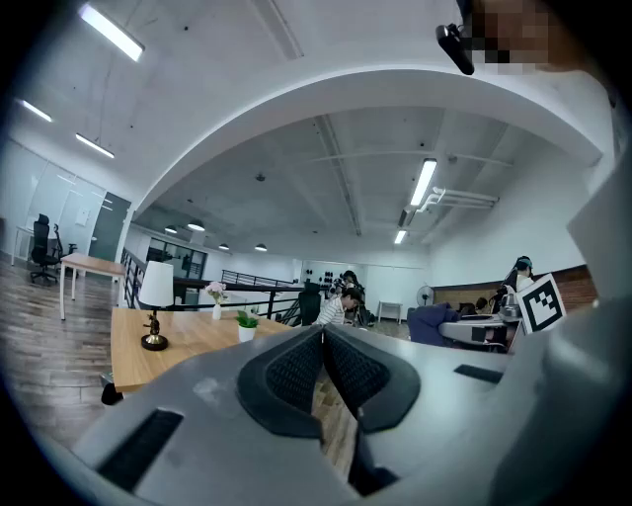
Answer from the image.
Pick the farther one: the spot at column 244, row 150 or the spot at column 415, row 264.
The spot at column 415, row 264 is the farther one.
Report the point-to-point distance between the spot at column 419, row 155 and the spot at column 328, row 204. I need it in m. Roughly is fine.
roughly 2.6 m
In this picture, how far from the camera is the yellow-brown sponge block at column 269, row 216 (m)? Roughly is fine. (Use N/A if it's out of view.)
N/A
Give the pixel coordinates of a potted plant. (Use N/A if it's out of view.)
column 245, row 325
